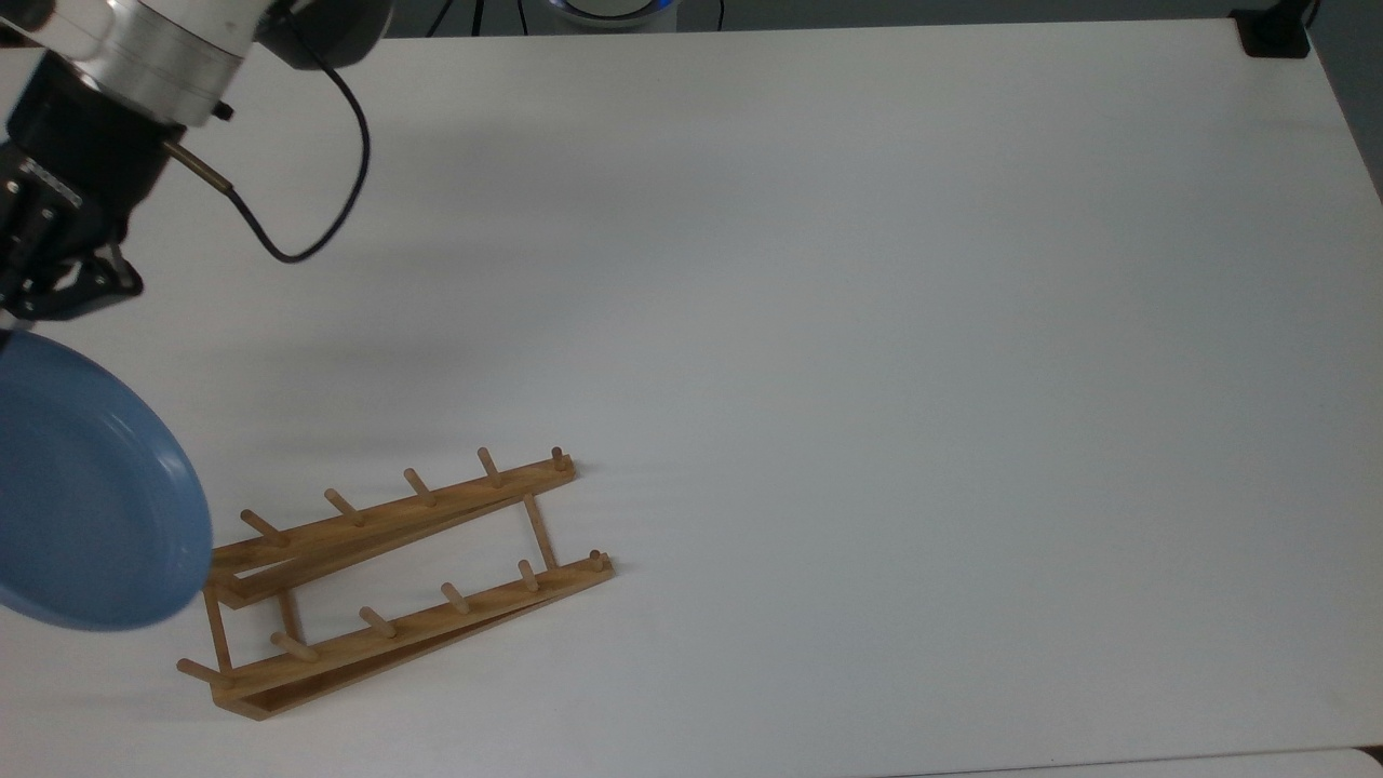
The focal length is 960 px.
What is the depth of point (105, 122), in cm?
50.3
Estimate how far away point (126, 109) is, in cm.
54.0
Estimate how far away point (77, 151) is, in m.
0.503
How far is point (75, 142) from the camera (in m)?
0.501
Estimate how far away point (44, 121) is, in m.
0.498
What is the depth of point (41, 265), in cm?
54.4
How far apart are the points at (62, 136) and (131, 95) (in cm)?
4.0
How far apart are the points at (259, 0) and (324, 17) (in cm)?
8.9
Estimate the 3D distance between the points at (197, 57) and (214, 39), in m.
0.016
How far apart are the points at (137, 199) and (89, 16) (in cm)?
10.1
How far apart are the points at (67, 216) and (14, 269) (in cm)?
4.1
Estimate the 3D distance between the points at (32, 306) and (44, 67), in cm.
12.8
